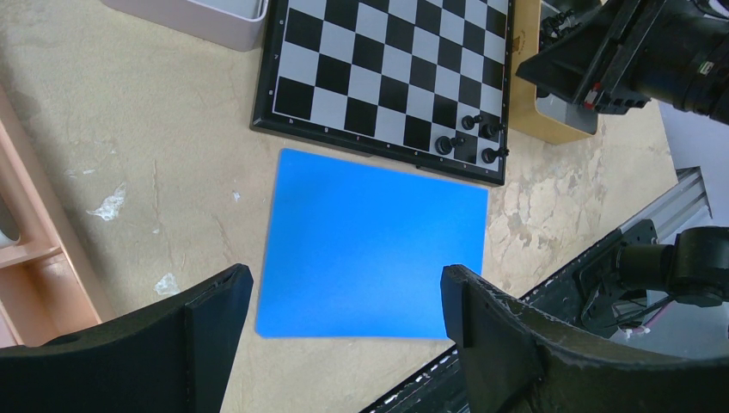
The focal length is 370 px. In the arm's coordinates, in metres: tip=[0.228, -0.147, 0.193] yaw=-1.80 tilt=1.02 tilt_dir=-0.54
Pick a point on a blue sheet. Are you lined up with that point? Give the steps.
Blue sheet: at (370, 228)
Spot straight below the gripper: (263, 262)
Gap right in the image ≈ 0.098 m
Gap up in the image ≈ 0.030 m
Image right, in the arm's axes = (cos(yaw), sin(yaw)) = (cos(-1.80), sin(-1.80)) = (-0.227, -0.974)
Image up, in the arm's axes = (-sin(yaw), cos(yaw)) = (0.974, -0.227)
Move = gap right * image right + gap up * image up = 0.098 * (-0.227, -0.974) + 0.030 * (0.974, -0.227) = (0.007, -0.102) m
Target = tip + move = (0.228, -0.147) + (0.007, -0.102) = (0.235, -0.249) m
Length of the move = sqrt(0.007^2 + (-0.102)^2) = 0.102 m
Lined up (within 0.02 m)? 0.102 >= 0.02, so no
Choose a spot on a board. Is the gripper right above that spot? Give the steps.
Board: at (383, 68)
Spot straight below the gripper: (263, 262)
Gap right in the image ≈ 0.102 m
Gap up in the image ≈ 0.183 m
Image right, in the arm's axes = (cos(yaw), sin(yaw)) = (cos(-1.80), sin(-1.80)) = (-0.227, -0.974)
Image up, in the arm's axes = (-sin(yaw), cos(yaw)) = (0.974, -0.227)
Move = gap right * image right + gap up * image up = 0.102 * (-0.227, -0.974) + 0.183 * (0.974, -0.227) = (0.155, -0.141) m
Target = tip + move = (0.228, -0.147) + (0.155, -0.141) = (0.383, -0.288) m
Length of the move = sqrt(0.155^2 + (-0.141)^2) = 0.210 m
Lined up (within 0.02 m)? 0.210 >= 0.02, so no
